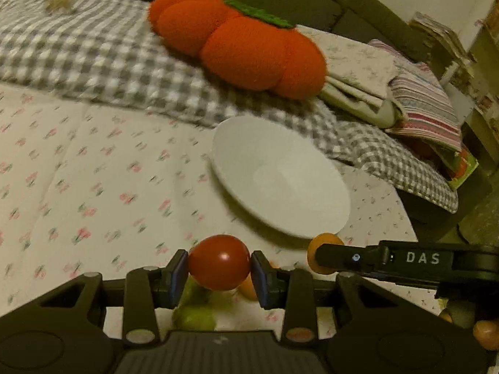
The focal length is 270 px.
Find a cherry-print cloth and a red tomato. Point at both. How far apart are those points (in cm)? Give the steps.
Cherry-print cloth: at (48, 190), depth ≈ 24.1 cm
Red tomato: at (220, 259), depth ≈ 14.5 cm
Offset in the image plane ≈ 18.1 cm
Depth offset = 24.1 - 14.5 = 9.6 cm
Total distance = sqrt(offset in the image plane^2 + depth offset^2) = sqrt(18.1^2 + 9.6^2) = 20.5 cm
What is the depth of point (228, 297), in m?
0.244
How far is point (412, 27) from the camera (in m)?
0.917
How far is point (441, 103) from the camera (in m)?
0.593
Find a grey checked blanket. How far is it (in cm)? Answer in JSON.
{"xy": [100, 53], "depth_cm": 34.0}
